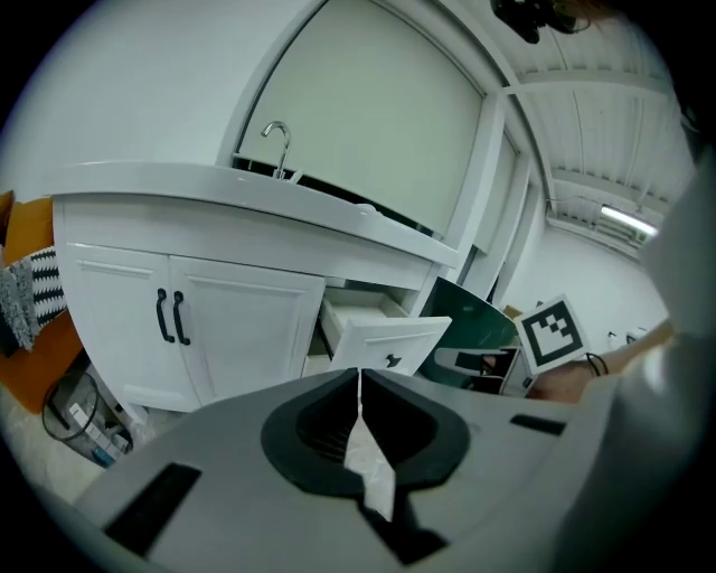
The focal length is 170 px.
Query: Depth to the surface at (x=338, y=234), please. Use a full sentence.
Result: The photo places the surface at (x=338, y=234) at a depth of 31.3 centimeters.
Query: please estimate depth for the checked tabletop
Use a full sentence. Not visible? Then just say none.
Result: none
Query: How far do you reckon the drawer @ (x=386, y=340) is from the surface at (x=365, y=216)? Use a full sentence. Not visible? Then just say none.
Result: The drawer @ (x=386, y=340) and the surface at (x=365, y=216) are 22.6 centimeters apart.
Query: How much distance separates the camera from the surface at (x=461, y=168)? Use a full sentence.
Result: From the lens, the surface at (x=461, y=168) is about 114.9 centimeters away.
